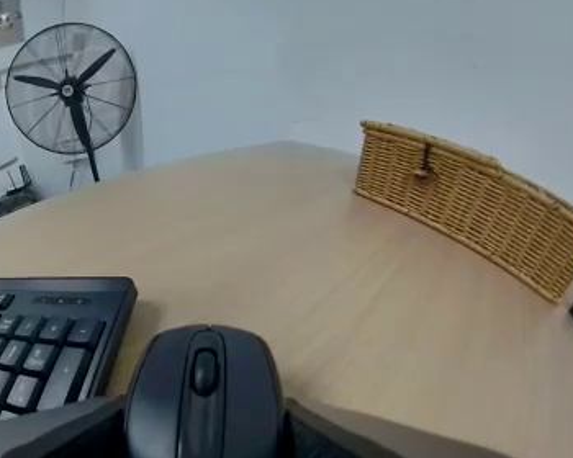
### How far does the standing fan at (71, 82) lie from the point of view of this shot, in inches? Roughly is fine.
about 37 inches

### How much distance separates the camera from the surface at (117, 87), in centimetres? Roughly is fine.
about 112 centimetres

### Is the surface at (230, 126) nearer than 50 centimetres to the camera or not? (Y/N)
N

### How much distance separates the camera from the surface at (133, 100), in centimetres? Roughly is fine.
about 117 centimetres

